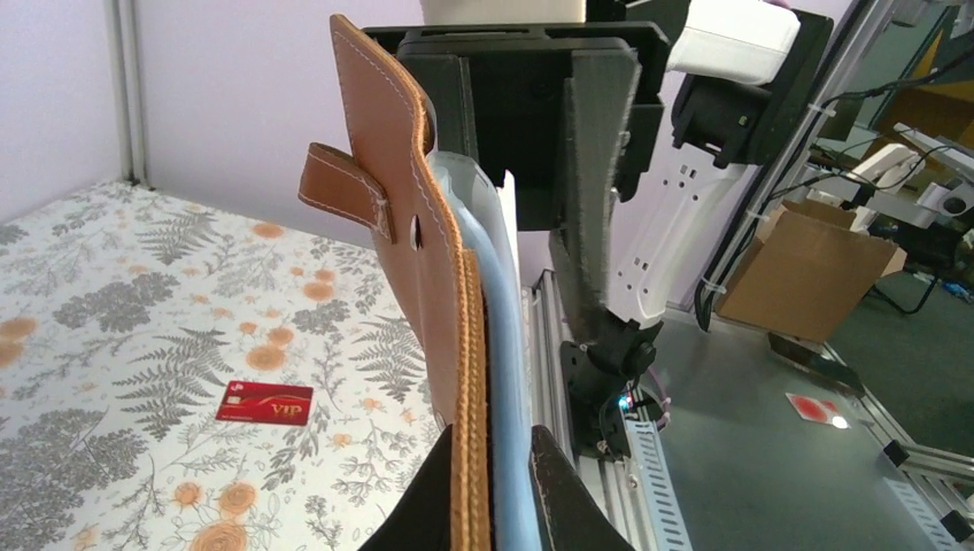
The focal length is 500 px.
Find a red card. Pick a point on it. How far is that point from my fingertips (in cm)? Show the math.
Where the fingertips would meet: pixel (498, 453), depth ≈ 9.5 cm
Red card: pixel (259, 402), depth ≈ 50.7 cm
Ahead = object depth - fingertip depth = 50.7 - 9.5 = 41.2 cm
Right of the fingertips ≈ -23.8 cm
Down from the fingertips ≈ 9.7 cm
Total distance = √(ahead² + right² + down²) = √(41.2² + (-23.8)² + 9.7²) = 48.6 cm
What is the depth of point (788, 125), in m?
0.42
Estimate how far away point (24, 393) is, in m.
0.45
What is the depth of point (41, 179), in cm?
67.0
